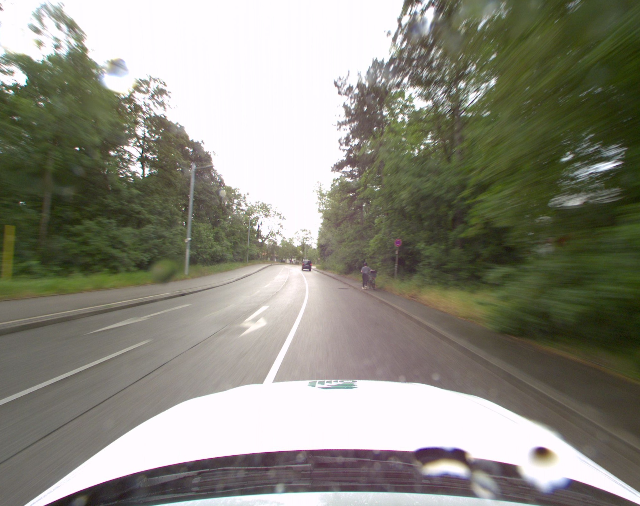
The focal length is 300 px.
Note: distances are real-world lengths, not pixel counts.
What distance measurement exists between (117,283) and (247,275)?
16147 millimetres

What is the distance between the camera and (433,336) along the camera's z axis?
6286 millimetres

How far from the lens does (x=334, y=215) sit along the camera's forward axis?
4665cm

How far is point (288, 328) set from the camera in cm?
735

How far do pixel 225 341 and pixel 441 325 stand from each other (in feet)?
15.6

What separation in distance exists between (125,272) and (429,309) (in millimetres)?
17305

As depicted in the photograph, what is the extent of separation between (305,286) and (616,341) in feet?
55.5

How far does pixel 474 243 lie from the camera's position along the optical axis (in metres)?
12.5

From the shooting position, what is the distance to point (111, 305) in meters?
9.79

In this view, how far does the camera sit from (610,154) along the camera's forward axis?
12.6ft

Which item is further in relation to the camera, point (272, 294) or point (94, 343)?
point (272, 294)

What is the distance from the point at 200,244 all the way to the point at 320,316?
1049 inches

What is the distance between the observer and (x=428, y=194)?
13383 millimetres

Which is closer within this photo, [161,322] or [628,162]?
[628,162]

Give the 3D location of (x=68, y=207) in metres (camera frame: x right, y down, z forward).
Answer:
(-16.36, -2.88, 20.27)

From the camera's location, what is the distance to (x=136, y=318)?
27.9 feet

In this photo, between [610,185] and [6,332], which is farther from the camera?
[6,332]

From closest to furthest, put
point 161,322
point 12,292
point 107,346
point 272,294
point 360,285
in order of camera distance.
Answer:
point 107,346, point 161,322, point 12,292, point 272,294, point 360,285

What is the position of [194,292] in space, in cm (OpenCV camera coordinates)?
(-641, 203, 1559)

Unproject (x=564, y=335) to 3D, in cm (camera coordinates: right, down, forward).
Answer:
(424, 141, 505)

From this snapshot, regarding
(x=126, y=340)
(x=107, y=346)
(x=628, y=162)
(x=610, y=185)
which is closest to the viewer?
(x=628, y=162)

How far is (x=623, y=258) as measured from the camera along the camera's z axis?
3.39 m

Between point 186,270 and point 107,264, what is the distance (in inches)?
244
